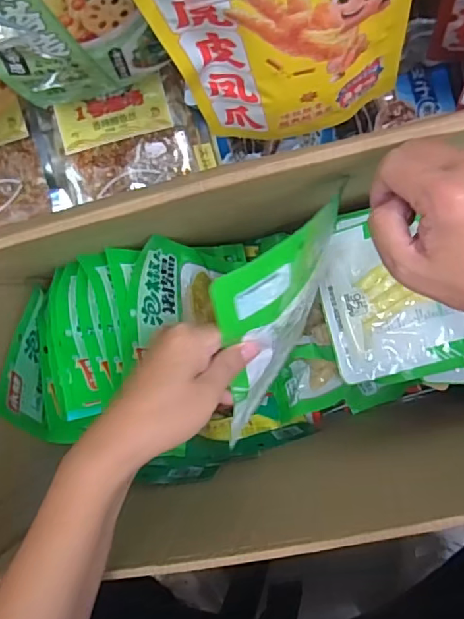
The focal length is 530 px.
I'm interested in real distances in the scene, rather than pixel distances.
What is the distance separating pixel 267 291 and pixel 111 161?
0.315m

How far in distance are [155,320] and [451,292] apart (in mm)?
296

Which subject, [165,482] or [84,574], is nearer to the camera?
[84,574]

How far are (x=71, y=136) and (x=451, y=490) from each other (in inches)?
21.96

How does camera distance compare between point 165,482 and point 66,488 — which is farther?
point 165,482

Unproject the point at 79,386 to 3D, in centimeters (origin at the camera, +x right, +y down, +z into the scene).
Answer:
(-14.9, 7.5, 53.0)

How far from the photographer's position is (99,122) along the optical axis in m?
0.586

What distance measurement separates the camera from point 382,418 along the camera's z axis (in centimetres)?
60.0

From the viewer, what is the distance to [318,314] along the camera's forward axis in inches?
22.29

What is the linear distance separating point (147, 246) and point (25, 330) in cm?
14.2

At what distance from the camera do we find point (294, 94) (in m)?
0.390

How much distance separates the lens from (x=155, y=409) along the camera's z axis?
1.133 ft

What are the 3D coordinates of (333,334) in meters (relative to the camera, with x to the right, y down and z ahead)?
(0.104, 0.025, 0.540)

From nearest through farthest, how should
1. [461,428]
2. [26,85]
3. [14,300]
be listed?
[26,85] → [14,300] → [461,428]

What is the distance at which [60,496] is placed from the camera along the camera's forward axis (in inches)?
12.85

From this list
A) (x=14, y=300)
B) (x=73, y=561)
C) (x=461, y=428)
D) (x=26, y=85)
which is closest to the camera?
(x=73, y=561)

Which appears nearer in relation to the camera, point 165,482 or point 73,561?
point 73,561

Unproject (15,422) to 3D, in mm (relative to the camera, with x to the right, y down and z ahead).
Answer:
(-188, 98, 476)

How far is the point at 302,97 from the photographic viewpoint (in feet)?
1.298

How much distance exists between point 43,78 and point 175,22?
182 mm

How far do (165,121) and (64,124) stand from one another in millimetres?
112

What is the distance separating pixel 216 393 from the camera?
366mm

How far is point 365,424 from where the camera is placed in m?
0.596
